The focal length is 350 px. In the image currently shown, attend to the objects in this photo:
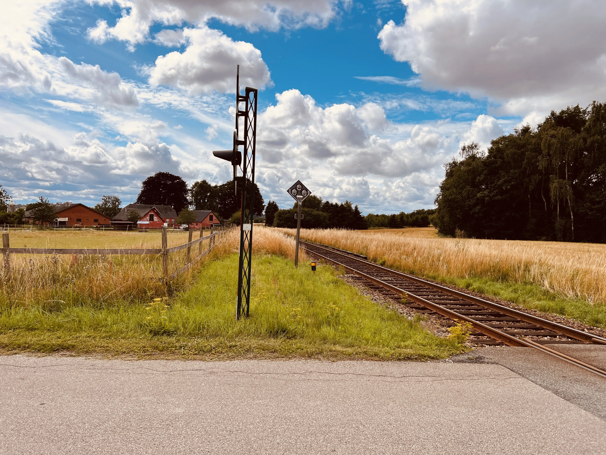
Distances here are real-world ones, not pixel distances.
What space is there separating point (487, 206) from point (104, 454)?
52.0 m

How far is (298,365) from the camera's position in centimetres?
419

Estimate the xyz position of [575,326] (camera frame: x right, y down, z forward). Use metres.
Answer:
(5.45, 1.97, 6.99)

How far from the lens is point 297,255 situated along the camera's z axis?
1352 centimetres

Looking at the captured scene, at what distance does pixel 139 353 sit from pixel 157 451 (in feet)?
7.35

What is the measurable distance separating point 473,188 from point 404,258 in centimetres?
3769

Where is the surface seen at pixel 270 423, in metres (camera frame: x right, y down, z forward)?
(-0.27, 1.62, 2.89)

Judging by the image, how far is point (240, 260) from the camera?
5465 millimetres

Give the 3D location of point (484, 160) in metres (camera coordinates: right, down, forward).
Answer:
(25.22, -9.35, 48.75)

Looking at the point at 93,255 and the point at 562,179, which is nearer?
the point at 93,255

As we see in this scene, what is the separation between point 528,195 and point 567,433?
166 feet

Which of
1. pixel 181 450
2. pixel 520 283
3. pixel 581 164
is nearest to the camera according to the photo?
pixel 181 450

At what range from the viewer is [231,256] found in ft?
49.6

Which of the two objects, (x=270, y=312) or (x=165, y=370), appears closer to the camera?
(x=165, y=370)

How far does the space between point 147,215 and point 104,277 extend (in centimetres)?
7763

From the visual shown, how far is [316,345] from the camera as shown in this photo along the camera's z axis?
4855mm

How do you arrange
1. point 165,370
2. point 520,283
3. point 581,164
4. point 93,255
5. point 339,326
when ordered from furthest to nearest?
point 581,164 > point 520,283 > point 93,255 > point 339,326 > point 165,370

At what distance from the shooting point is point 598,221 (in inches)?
1547

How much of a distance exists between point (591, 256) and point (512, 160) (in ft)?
123

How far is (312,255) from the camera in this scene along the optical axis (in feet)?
64.7

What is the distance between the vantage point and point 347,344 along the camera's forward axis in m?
5.03

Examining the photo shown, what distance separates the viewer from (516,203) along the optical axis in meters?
47.0

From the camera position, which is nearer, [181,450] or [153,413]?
[181,450]
